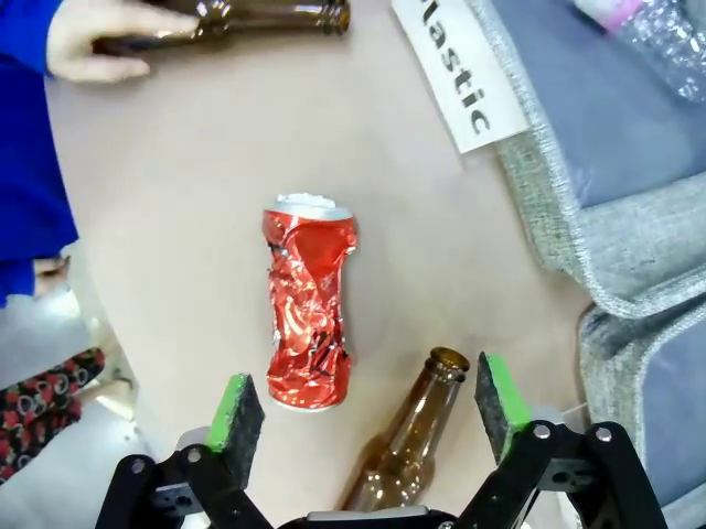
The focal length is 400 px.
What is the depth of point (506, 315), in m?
0.25
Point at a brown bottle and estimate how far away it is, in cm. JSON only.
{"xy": [403, 456], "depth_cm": 23.2}
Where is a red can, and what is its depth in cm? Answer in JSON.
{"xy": [309, 319], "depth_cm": 22.6}
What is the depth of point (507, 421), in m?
0.10
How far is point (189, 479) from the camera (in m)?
0.08
